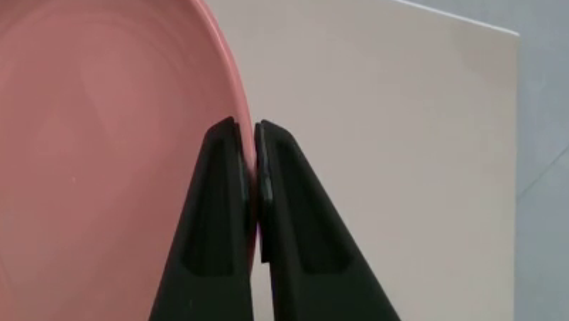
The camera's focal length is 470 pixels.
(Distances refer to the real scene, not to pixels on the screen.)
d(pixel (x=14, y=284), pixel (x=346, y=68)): 19.1 inches.
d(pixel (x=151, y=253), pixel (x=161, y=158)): 1.2 inches.
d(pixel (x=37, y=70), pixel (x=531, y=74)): 30.9 inches.
